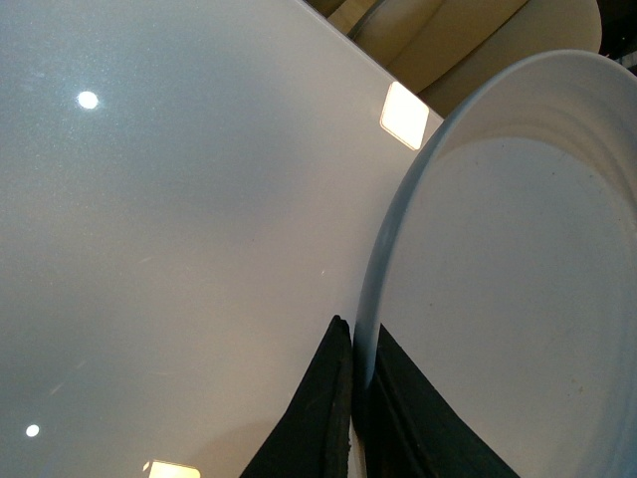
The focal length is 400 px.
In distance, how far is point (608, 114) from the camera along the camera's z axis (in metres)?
0.154

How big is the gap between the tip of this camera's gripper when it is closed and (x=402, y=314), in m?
0.023

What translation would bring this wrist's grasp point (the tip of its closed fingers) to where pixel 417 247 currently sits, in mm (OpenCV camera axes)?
(21, -21, 19)

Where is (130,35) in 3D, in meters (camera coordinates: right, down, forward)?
(-0.185, -0.207, 0.390)

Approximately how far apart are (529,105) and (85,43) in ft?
1.294

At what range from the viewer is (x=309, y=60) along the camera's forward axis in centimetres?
50.5

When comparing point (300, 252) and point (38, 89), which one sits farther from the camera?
point (300, 252)

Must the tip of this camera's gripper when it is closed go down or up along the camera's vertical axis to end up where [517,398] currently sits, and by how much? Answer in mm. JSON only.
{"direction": "down", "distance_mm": 37}

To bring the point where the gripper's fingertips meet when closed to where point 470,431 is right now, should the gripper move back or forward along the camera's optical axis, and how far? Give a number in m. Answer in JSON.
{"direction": "back", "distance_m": 0.036}

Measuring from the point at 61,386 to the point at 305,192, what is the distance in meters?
0.299

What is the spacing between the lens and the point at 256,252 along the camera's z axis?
1.375 ft

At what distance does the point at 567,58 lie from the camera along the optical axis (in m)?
0.124

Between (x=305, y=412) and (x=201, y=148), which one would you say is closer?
(x=305, y=412)

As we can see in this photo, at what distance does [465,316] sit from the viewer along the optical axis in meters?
0.133

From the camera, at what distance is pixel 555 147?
15.6 cm

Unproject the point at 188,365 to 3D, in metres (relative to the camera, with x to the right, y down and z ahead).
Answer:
(-0.118, 0.111, 0.361)

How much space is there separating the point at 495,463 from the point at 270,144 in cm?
42.7

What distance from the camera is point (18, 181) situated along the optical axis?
317 millimetres

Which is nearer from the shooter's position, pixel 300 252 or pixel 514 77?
pixel 514 77

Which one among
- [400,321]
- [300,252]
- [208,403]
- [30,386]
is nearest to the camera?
[400,321]

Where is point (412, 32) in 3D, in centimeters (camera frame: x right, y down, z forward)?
(15.4, -34.6, 64.3)

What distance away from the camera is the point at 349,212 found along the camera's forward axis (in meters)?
0.498

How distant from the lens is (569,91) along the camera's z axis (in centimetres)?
14.0

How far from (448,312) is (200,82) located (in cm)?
38.9

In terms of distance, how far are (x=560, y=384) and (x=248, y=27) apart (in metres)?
0.472

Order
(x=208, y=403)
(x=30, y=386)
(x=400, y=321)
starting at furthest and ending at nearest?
(x=208, y=403) > (x=30, y=386) > (x=400, y=321)

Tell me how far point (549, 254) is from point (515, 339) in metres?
0.038
